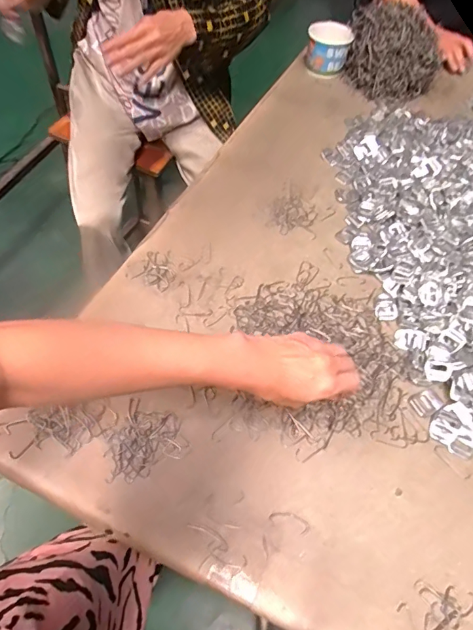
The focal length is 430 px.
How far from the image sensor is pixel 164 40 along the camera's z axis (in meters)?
0.720

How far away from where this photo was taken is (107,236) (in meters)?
0.872

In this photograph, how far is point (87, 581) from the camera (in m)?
0.489

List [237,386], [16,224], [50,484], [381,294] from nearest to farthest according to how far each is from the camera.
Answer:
[237,386] → [50,484] → [381,294] → [16,224]

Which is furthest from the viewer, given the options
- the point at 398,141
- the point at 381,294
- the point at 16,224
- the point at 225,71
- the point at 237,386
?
the point at 16,224

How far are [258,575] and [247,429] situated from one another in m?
0.144

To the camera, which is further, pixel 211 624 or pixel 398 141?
pixel 211 624

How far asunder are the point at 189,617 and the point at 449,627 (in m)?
0.807

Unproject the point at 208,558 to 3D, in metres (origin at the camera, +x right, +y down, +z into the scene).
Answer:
(-0.027, 0.231, 0.412)

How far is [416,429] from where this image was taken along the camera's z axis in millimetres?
508

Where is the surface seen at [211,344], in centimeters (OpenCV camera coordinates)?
(-2.2, 2.6, 38.1)

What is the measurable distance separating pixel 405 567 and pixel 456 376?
22.2 cm

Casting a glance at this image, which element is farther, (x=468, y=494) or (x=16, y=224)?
(x=16, y=224)

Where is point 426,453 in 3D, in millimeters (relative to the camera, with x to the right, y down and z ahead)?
(216, 157, 492)

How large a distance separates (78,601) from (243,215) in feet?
1.793

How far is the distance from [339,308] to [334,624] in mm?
358

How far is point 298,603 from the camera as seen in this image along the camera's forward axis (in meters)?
0.397

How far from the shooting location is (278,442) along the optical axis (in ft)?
1.598

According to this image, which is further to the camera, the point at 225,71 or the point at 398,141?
the point at 225,71

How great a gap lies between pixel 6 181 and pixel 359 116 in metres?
1.095

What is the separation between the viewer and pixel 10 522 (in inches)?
44.20

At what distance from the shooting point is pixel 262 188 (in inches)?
28.44

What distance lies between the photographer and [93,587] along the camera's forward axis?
49.6 cm
